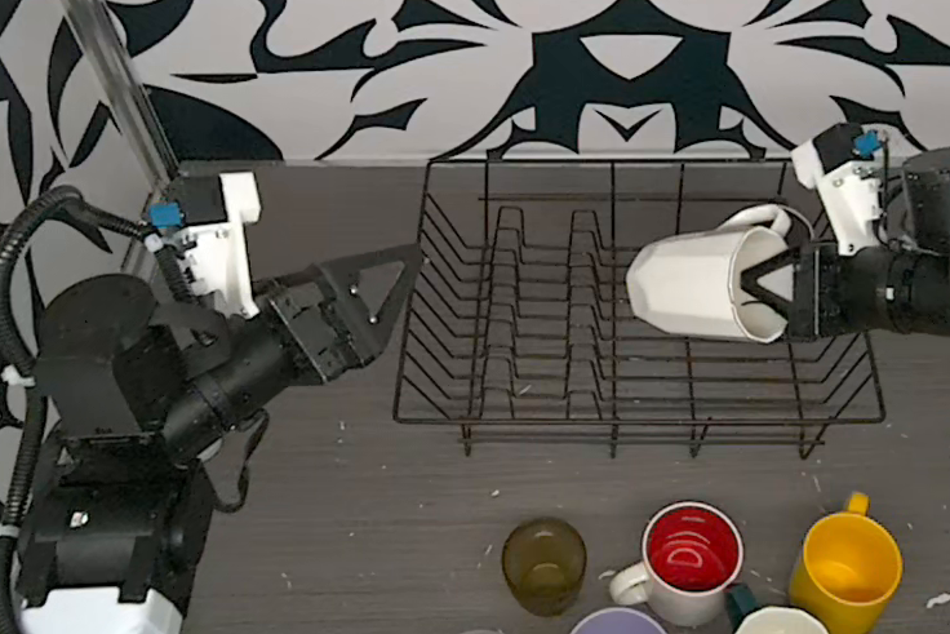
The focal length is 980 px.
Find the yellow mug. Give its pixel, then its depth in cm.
(848, 563), 88.2 cm
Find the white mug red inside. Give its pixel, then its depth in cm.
(693, 550), 89.7 cm
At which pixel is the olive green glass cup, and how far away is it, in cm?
(544, 563), 89.2 cm
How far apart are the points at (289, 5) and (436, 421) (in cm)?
50.4
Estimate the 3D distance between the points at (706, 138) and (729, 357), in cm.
33.7
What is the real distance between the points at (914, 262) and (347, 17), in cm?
74.8
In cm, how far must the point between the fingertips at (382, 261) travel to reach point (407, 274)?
5.6
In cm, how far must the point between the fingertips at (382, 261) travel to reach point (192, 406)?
16.4
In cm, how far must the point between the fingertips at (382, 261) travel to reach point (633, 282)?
19.7
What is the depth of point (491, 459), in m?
0.980
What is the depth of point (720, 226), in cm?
78.2
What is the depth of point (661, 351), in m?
1.045
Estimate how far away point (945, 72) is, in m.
1.180
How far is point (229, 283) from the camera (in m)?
0.599
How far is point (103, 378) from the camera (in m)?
0.483
